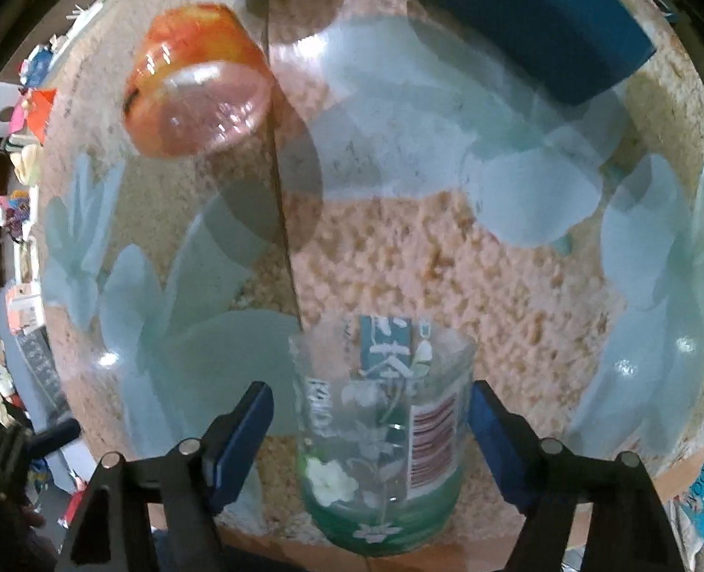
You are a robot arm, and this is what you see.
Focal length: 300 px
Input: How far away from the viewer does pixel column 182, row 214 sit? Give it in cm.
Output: around 14.1 cm
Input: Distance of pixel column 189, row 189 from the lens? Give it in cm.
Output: around 13.9 cm
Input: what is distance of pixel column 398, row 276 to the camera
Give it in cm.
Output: around 12.3 cm
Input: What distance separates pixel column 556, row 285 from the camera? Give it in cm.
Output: around 11.0 cm
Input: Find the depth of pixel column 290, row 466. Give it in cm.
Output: around 14.6 cm
